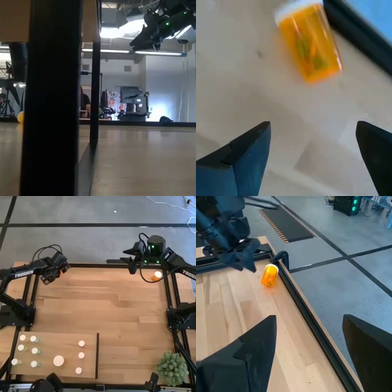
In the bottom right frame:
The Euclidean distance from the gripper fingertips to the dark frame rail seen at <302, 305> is 38.0 centimetres.
